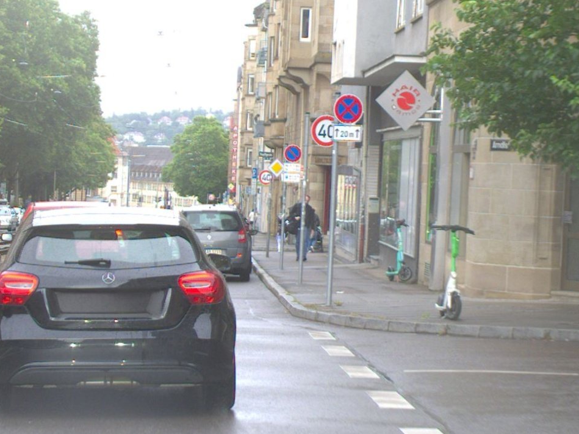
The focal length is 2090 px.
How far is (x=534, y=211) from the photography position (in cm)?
3177

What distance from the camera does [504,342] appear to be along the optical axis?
22254mm

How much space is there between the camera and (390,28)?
4821 cm

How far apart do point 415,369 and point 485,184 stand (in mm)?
16358

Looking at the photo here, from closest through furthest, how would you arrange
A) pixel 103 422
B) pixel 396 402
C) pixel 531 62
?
pixel 103 422, pixel 396 402, pixel 531 62

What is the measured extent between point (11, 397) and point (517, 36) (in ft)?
38.9

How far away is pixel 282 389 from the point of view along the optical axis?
52.7 ft

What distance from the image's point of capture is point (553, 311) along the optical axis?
27.6 meters

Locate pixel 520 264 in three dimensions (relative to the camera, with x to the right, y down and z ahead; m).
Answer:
(3.52, 0.72, 31.99)

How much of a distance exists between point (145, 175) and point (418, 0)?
3399 cm

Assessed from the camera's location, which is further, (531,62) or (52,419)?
(531,62)

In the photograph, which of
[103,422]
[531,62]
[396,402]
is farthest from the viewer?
[531,62]

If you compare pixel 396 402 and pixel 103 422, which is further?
pixel 396 402

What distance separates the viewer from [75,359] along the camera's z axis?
44.2 feet

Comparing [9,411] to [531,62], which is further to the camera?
[531,62]

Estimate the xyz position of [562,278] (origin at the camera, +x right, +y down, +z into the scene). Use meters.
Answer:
(4.11, 0.92, 31.53)

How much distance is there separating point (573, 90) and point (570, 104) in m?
0.22

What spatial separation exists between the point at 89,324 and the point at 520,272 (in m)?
19.0

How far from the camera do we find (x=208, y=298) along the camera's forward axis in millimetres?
13722

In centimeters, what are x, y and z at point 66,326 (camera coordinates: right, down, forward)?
(-145, 71, 1356)

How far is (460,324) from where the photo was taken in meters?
24.6

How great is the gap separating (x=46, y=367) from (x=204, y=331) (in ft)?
3.45

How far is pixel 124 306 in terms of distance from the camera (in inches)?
537
